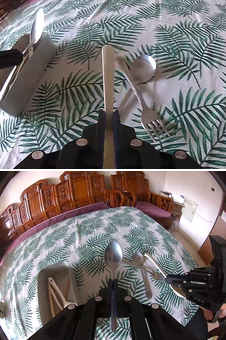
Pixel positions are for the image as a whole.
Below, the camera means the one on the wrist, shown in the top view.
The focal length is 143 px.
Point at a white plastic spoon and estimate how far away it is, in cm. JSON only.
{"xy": [108, 76], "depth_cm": 13.5}
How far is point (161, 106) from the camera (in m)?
0.20
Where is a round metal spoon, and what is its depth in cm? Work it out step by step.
Position in the image: (143, 68)
Opposite edges: (131, 73), (156, 63)
Span in pixels = √((156 - 131)² + (73 - 63)²) = 27 px
Physical span ≈ 4.6 cm
Depth = focal length · physical span / span in pixels = 143 · 4.6 / 27 = 24.4 cm
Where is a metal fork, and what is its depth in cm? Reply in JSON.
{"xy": [144, 106], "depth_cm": 20.4}
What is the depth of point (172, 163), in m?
0.06
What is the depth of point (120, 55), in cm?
28.0
